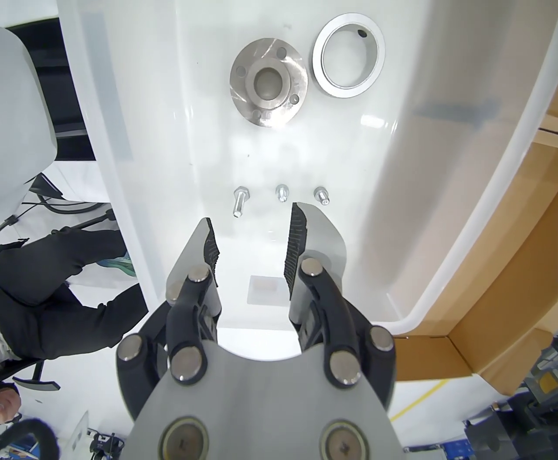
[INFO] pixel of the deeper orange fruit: not in view
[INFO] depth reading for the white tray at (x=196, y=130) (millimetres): 175
